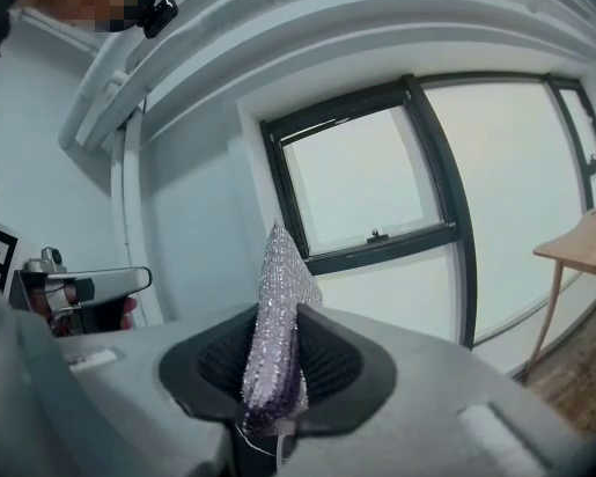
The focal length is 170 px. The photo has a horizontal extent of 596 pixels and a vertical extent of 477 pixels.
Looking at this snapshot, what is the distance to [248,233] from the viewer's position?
71.0cm

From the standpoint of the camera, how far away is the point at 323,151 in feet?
3.031

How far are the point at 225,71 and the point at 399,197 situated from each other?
3.883 ft

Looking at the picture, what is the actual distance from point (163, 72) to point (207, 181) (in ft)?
1.899

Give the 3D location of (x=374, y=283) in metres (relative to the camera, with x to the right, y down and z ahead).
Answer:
(0.432, 0.257, 0.956)

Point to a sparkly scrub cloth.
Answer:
(277,318)

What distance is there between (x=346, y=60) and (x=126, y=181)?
1.230 m

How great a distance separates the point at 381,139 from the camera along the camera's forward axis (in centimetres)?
83.8

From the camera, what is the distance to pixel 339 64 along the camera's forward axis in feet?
1.820

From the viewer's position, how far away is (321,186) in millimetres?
966

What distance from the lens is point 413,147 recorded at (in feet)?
2.641

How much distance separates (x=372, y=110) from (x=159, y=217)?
4.560 feet

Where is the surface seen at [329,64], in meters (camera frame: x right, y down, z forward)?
(0.158, -0.762, 0.548)

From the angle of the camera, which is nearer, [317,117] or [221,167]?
[221,167]

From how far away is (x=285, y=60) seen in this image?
573 millimetres

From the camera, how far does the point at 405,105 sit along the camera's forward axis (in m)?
0.730

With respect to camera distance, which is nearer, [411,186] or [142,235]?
[142,235]

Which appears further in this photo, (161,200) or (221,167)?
(161,200)
